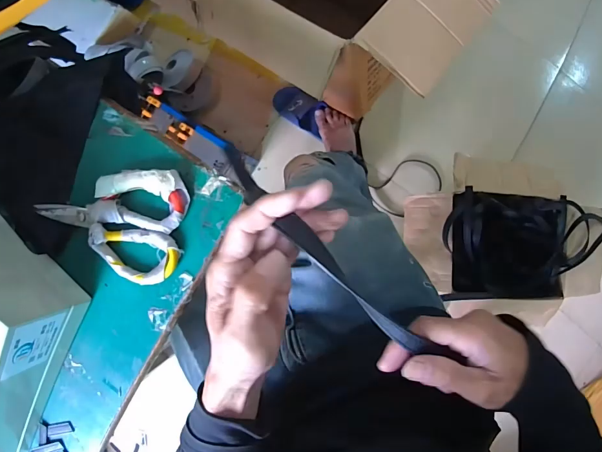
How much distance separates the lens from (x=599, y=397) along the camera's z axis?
2.783 ft

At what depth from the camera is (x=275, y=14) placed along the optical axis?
544mm

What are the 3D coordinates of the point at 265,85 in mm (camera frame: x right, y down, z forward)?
(-102, -408, 1102)

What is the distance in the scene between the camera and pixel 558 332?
968 millimetres

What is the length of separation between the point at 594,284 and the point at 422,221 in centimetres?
43.6

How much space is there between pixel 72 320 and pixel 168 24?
40.78 inches

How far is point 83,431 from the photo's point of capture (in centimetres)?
40.7

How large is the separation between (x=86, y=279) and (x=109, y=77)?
9.11 inches

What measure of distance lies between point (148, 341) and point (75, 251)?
0.134 m

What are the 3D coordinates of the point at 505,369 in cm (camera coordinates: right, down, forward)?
(13.5, 9.2, 22.4)

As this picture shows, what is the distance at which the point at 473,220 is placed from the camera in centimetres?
72.0

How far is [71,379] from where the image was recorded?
40.5 centimetres

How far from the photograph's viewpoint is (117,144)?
381 mm

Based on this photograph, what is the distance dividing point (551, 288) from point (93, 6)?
54.81 inches

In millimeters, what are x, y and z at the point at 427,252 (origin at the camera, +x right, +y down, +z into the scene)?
(249, 51, 756)

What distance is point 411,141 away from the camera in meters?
1.014

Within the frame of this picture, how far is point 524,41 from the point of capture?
949 millimetres
